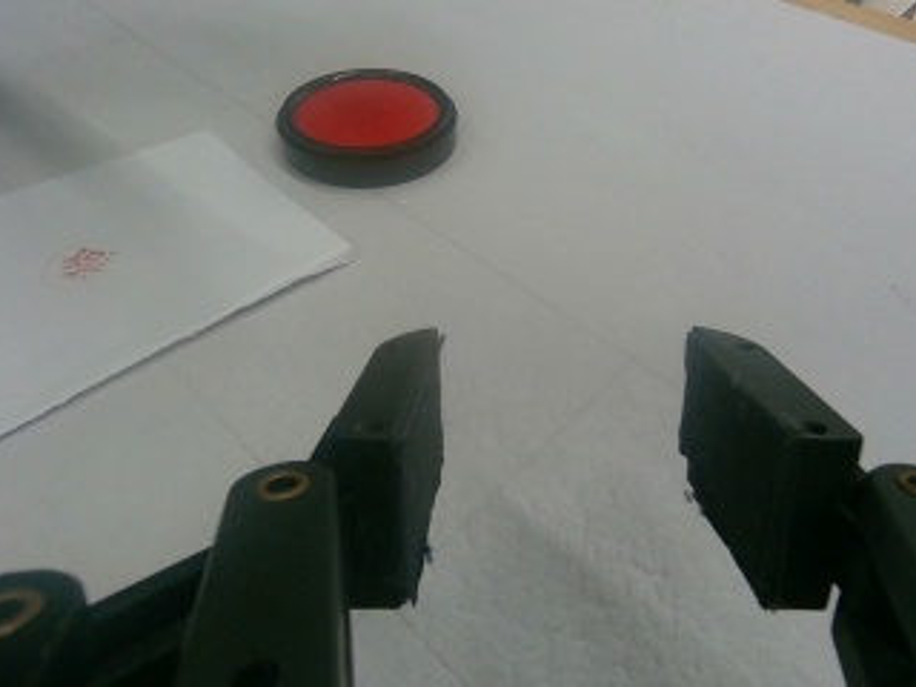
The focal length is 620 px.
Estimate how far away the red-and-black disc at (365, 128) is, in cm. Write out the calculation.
Actual size ≈ 6.4 cm
Endpoints: (279, 128), (453, 128)
Size in the image = 453 - 279 = 174 px
Depth = focal length × actual size / size in the image = 620 × 6.4 / 174 = 22.8 cm
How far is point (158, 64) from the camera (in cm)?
28.5
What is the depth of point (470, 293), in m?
0.193
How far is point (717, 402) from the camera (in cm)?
8.8
